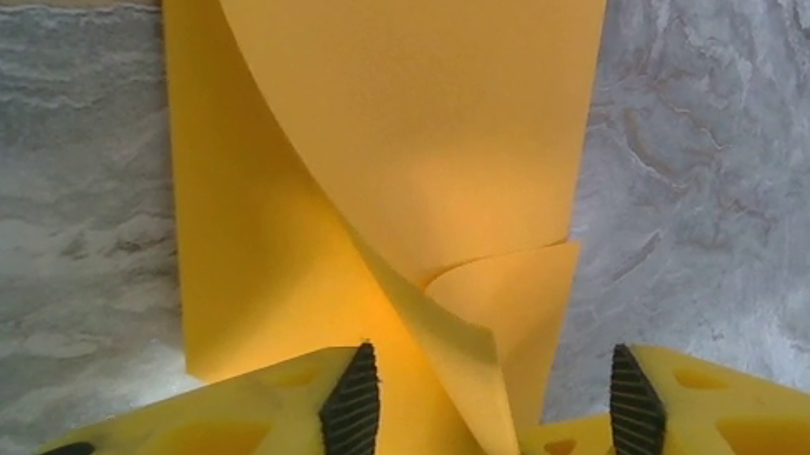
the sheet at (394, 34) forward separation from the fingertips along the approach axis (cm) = 4
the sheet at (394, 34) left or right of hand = left
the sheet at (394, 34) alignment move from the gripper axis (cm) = left by 2, up by 4
